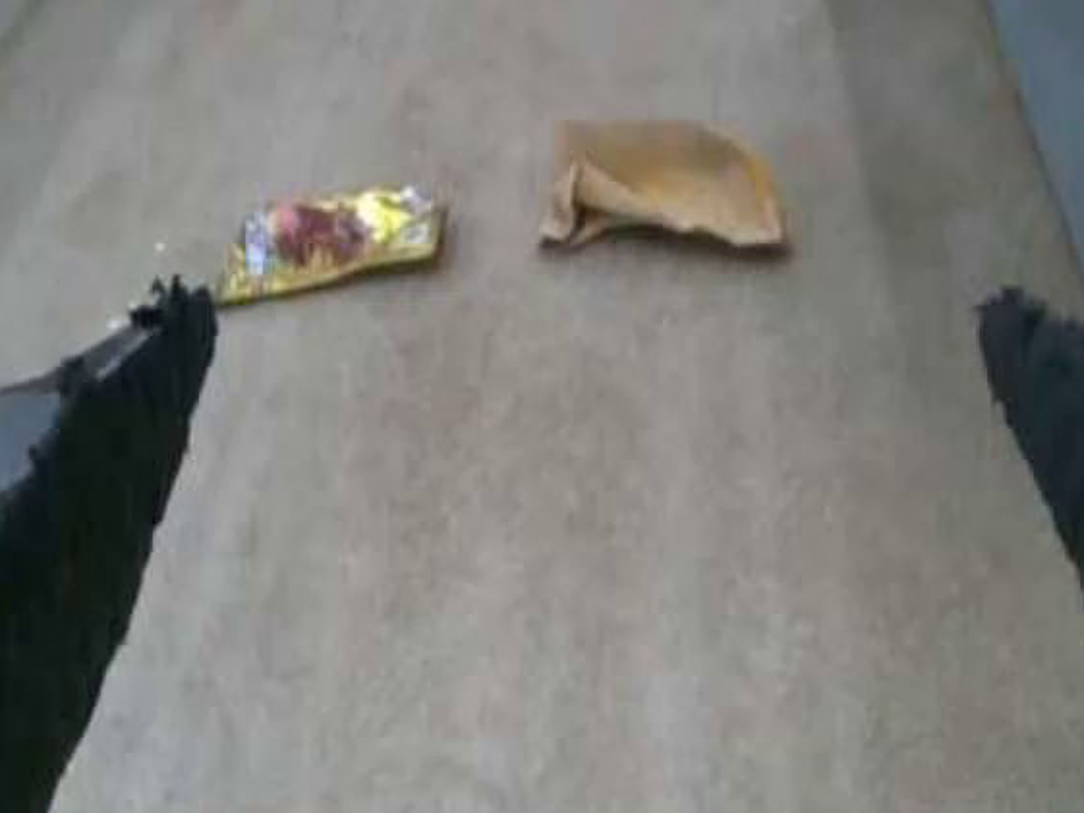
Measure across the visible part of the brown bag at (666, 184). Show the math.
Real size ≈ 15.7 cm
Edge pixels: (555, 183), (774, 186)
Size in pixels = sqrt((774 - 555)^2 + (186 - 183)^2) = 219 px
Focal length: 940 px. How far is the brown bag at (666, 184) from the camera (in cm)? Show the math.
Depth = focal length * real size / size in pixels = 940 * 15.7 / 219 = 67.4 cm
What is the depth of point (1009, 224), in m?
0.64
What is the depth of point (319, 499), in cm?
63.9
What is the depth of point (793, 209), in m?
0.69
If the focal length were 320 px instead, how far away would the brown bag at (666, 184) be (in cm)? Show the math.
Depth = focal length * real size / size in pixels = 320 * 15.7 / 219 = 22.9 cm
